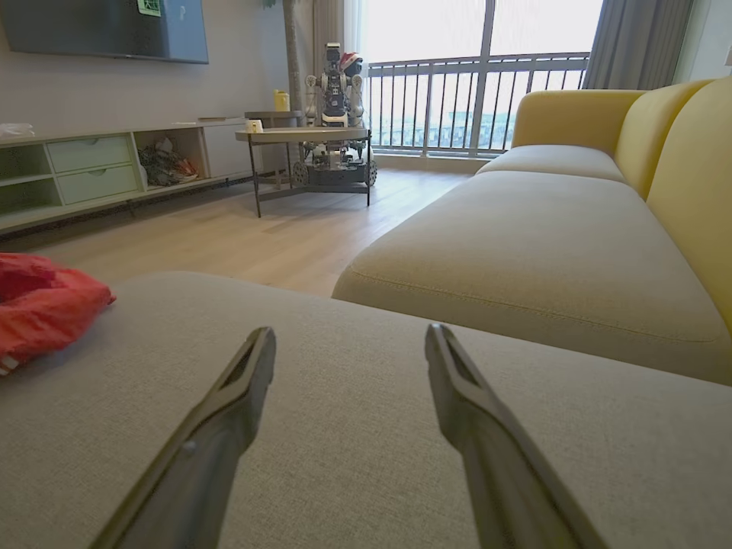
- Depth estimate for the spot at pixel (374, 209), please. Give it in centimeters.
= 242.6
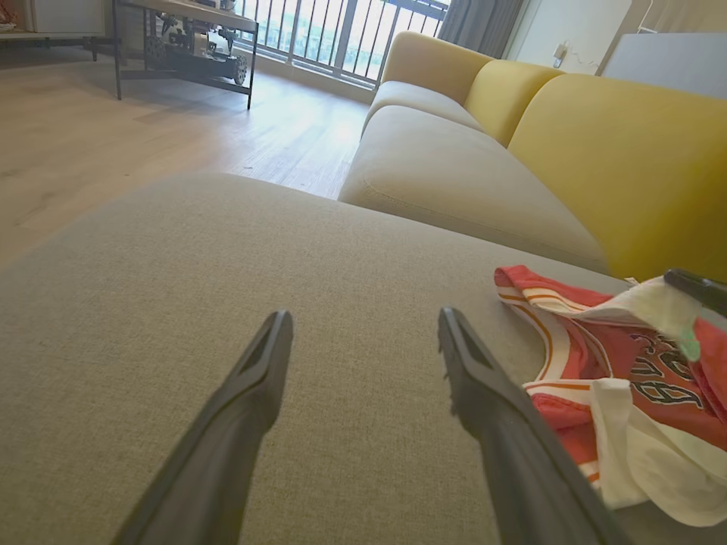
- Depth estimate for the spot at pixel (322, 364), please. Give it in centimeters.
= 24.8
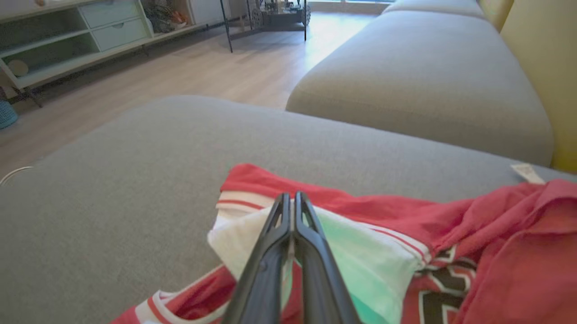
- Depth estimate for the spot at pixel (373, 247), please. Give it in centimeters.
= 13.6
